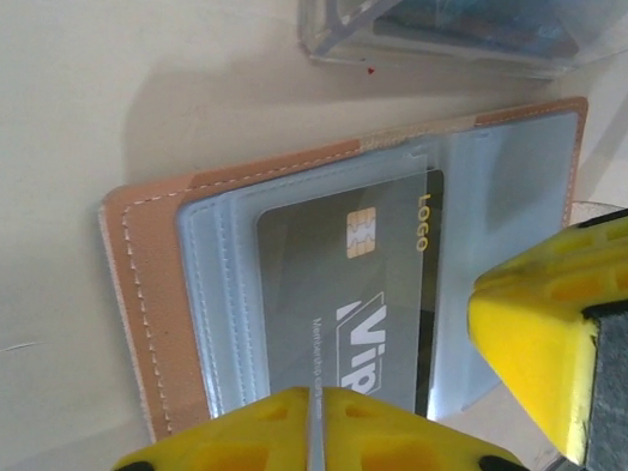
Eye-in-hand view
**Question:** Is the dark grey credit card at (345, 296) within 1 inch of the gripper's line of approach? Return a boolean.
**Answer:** true

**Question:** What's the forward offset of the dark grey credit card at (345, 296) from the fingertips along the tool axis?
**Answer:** About 1.0 inches along the axis.

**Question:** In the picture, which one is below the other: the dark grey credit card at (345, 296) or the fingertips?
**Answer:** In the picture, the fingertips are below the dark grey credit card at (345, 296).

